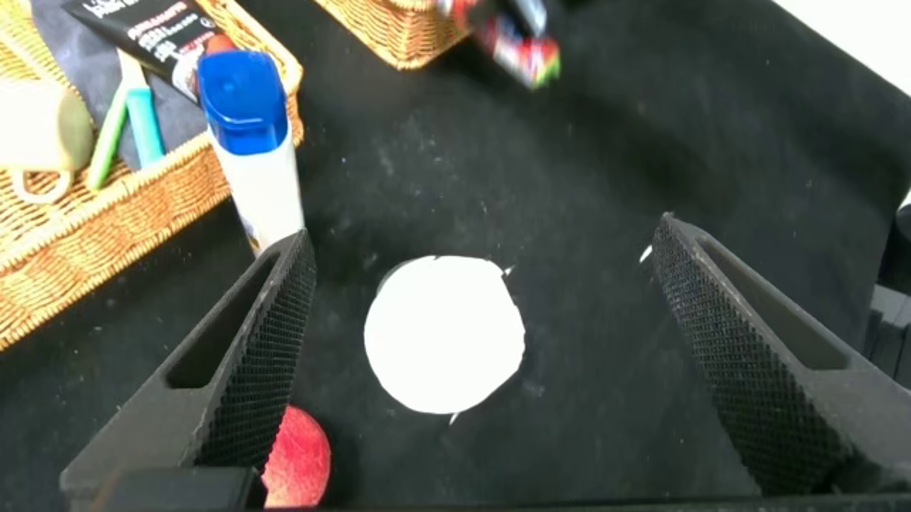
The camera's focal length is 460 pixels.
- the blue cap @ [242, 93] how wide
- 3.1 cm
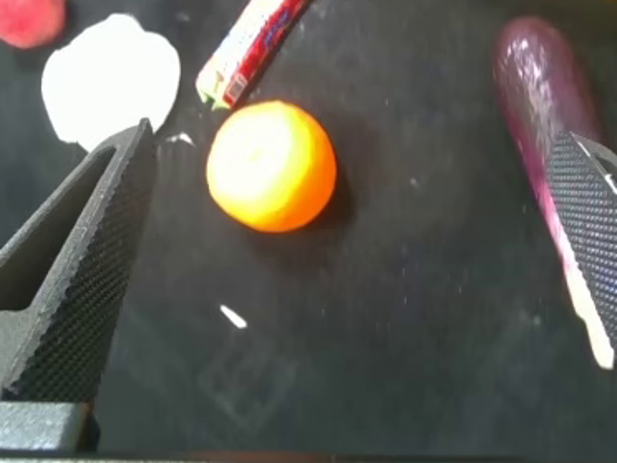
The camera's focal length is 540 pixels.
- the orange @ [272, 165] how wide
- 7.4 cm
